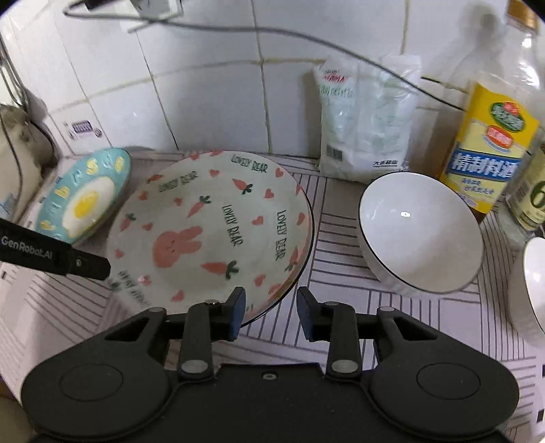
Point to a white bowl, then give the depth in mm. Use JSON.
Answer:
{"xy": [419, 232], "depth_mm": 223}

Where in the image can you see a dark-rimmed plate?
[298, 268]

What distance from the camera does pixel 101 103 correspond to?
28.9 cm

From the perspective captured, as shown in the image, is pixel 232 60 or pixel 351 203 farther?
pixel 351 203

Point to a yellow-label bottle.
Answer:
[491, 147]

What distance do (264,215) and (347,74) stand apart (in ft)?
0.517

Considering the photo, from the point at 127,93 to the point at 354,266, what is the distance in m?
0.359

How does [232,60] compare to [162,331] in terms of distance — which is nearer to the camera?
[162,331]

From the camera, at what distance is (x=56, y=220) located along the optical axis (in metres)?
0.299

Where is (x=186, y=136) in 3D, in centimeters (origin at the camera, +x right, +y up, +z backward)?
(-10.2, 13.5, -31.4)

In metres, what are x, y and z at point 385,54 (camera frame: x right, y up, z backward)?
(0.117, 0.172, -0.170)

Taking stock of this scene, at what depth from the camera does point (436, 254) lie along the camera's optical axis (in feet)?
0.692

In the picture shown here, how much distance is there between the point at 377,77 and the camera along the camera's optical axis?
0.601ft

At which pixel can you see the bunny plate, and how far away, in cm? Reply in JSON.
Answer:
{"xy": [211, 239], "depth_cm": 22.2}

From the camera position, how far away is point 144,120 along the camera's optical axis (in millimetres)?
304

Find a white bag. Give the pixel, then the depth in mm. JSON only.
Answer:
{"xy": [364, 130], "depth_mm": 226}

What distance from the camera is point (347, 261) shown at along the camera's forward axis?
0.233 meters

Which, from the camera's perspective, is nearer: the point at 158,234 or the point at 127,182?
the point at 158,234

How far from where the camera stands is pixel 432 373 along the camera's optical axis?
0.044 metres

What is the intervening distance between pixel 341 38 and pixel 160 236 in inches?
10.10

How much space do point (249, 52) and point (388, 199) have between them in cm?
20.6

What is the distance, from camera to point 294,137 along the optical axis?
11.03 inches
